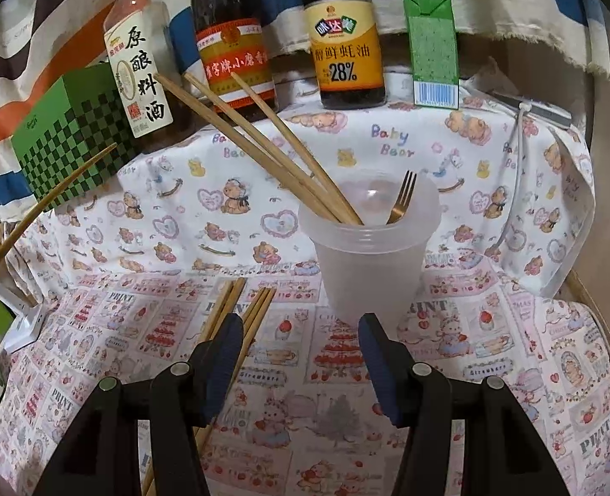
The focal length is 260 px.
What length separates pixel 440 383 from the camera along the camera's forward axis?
2.65 inches

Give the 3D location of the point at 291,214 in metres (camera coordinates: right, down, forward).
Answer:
(-0.013, -0.032, 0.247)

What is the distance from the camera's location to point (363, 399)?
15.4 centimetres

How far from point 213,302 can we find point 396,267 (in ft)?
0.613

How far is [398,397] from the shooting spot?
0.067 metres

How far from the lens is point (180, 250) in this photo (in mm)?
286

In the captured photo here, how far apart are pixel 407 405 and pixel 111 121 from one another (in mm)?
340

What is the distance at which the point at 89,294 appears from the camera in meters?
0.297

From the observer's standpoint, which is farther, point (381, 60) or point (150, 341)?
point (150, 341)

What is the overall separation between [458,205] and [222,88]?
0.811 feet

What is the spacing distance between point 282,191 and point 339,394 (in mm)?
176

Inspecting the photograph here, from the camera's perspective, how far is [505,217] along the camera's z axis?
219mm

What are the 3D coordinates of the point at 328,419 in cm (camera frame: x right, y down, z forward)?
(1.6, 11.5, 14.7)

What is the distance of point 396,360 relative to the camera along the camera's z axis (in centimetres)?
8.3

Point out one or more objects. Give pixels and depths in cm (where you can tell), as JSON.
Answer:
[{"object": "cup", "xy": [369, 271], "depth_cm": 15.3}, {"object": "held chopstick", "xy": [53, 195]}, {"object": "printed cloth", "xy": [492, 347], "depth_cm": 15.6}]

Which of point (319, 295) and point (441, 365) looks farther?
point (319, 295)

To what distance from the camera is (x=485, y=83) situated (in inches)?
7.97

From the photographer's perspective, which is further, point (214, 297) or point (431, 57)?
point (214, 297)
